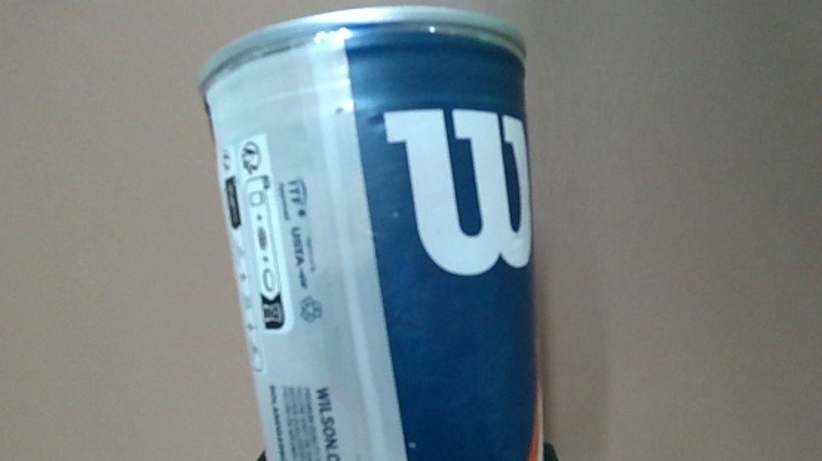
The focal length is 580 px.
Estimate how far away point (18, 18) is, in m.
0.296
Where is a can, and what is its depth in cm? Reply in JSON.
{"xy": [370, 125], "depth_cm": 10.1}
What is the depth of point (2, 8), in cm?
29.7
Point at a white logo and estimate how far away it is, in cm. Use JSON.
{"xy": [462, 254], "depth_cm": 10.8}
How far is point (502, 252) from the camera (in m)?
0.112
